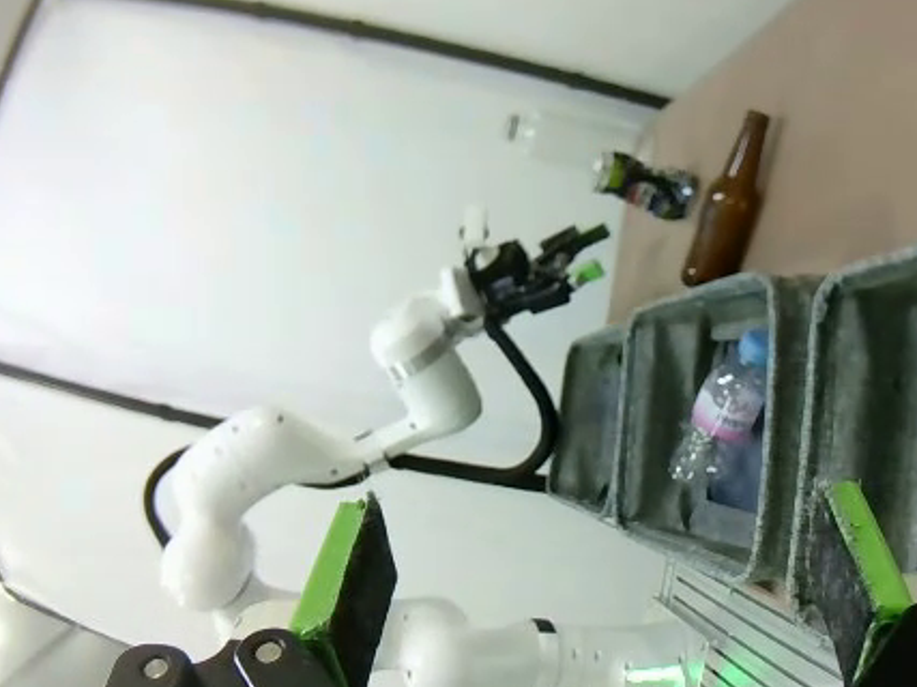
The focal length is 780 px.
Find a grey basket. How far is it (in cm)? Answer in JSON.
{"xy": [677, 335], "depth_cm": 75.5}
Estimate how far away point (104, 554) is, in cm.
144.1
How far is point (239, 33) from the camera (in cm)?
157.0
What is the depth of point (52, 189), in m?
1.37
